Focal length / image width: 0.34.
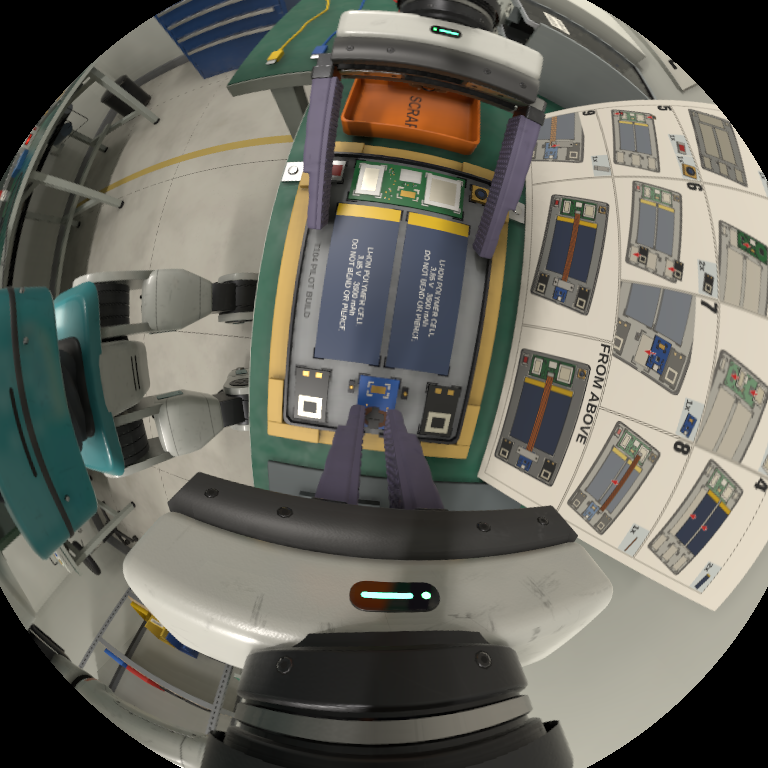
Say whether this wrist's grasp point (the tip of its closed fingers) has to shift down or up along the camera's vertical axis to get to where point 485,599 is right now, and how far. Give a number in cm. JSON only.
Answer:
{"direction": "down", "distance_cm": 1.8}

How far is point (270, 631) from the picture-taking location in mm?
29

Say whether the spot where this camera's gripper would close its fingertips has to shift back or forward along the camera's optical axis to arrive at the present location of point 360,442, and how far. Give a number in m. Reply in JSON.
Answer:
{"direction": "back", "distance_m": 0.067}

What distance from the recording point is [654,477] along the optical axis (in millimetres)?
107

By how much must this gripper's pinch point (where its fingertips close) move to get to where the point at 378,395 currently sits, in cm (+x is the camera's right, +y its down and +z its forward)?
(0.3, -2.0, 0.9)

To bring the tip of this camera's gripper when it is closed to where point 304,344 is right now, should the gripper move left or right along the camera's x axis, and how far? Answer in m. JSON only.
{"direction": "left", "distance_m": 0.057}

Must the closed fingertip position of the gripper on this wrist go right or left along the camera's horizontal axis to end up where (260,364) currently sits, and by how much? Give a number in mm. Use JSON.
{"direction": "left", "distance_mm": 106}

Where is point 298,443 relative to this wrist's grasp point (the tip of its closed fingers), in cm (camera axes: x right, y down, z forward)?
(-7.6, 2.8, 3.5)

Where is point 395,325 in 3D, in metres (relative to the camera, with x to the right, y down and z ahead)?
(0.009, -0.046, 0.202)

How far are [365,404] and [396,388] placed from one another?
0.095 ft

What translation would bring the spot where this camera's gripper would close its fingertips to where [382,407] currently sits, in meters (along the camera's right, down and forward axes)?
(0.006, -0.010, 0.012)

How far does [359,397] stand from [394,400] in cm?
2.9

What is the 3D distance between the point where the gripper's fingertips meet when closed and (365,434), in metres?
0.029

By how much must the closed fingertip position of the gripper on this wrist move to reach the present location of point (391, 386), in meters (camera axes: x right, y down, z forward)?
(0.014, -0.027, 0.008)

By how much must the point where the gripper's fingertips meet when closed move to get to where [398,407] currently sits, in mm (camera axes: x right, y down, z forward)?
(20, -10, 15)

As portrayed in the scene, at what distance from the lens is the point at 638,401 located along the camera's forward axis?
0.125 m

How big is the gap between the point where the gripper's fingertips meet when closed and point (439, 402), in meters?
0.057

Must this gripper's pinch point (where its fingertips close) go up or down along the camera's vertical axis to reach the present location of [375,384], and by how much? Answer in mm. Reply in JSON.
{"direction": "up", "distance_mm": 29}

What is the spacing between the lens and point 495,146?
177 millimetres

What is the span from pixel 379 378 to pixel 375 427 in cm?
4.2
